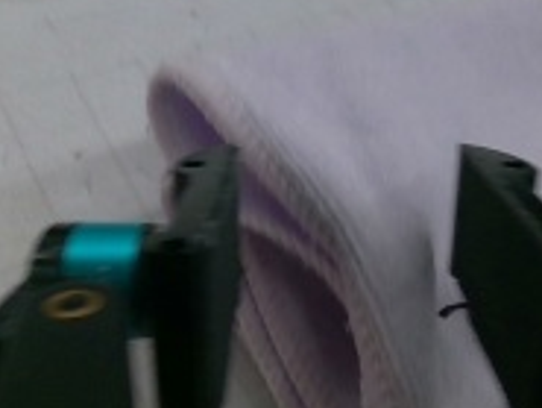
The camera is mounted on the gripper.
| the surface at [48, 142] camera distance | 16.1 centimeters |
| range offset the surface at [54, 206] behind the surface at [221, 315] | 7.2 centimeters |
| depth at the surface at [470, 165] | 9.6 centimeters |
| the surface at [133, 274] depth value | 7.7 centimeters |
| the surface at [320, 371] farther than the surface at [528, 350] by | 3.6 centimeters |
